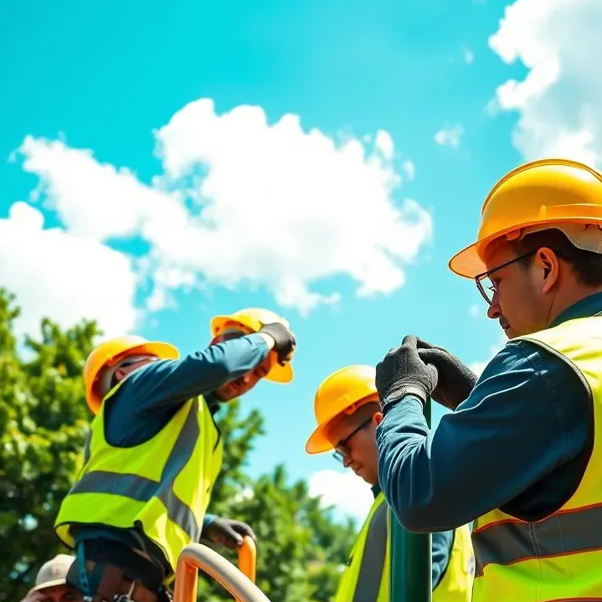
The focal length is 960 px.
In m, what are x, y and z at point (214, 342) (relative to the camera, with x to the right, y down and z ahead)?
(-0.39, 0.19, 4.40)

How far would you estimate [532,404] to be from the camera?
159cm

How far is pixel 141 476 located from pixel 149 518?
19cm

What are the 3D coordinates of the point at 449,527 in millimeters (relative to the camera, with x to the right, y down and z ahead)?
(255, 389, 1637)

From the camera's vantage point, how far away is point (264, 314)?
4.47m

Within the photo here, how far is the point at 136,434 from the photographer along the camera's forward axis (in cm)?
395

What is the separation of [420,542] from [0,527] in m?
15.6

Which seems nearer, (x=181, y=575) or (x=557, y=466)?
(x=557, y=466)

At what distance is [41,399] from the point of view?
58.8ft

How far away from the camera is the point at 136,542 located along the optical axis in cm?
372

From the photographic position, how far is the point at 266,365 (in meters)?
4.33

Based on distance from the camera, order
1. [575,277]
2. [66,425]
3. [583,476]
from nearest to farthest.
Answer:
[583,476], [575,277], [66,425]

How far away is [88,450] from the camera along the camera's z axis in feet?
13.9

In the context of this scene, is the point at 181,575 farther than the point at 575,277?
Yes

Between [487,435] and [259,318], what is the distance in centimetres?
288

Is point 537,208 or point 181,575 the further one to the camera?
point 181,575

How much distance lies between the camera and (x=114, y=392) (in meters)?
4.03

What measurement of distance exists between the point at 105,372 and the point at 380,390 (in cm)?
292

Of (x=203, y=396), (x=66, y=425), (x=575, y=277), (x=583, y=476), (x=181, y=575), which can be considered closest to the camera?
(x=583, y=476)

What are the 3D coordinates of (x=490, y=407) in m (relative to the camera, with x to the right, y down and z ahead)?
(0.32, 0.18, 1.62)

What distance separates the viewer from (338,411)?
3760 mm

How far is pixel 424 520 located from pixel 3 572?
16.6 metres

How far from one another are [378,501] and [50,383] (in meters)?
15.5
